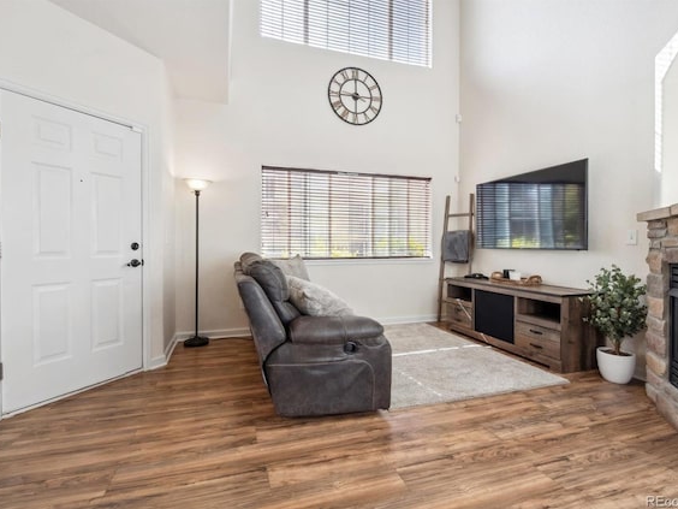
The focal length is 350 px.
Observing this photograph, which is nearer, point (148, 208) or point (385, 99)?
point (148, 208)

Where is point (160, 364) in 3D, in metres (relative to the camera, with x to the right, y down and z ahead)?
(-1.53, 0.94, 2.99)

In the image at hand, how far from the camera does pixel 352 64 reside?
4458 mm

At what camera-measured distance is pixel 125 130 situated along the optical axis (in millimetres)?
2717

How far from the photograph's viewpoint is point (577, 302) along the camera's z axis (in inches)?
111

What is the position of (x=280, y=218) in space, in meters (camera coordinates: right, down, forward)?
(-0.70, -0.43, 4.19)

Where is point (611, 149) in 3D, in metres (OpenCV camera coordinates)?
(2.29, -0.88, 2.94)

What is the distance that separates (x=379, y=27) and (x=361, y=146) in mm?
1692

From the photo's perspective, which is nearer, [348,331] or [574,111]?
[348,331]

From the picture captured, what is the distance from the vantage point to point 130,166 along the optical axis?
2755 mm

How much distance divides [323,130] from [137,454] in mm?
3712

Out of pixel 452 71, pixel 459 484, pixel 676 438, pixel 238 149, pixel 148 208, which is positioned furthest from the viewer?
pixel 452 71

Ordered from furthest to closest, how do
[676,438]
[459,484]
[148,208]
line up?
[148,208], [676,438], [459,484]

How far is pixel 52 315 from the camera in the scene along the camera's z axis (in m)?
2.32

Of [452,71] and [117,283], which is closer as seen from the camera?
[117,283]

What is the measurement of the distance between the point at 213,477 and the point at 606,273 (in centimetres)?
295

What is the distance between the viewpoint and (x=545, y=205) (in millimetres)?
3425

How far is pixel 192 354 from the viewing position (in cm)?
335

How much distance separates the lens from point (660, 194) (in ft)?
8.32

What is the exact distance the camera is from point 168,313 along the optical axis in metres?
3.42

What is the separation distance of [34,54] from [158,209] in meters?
1.23

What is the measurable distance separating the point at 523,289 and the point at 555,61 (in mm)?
2283

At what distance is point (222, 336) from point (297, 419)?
2189mm
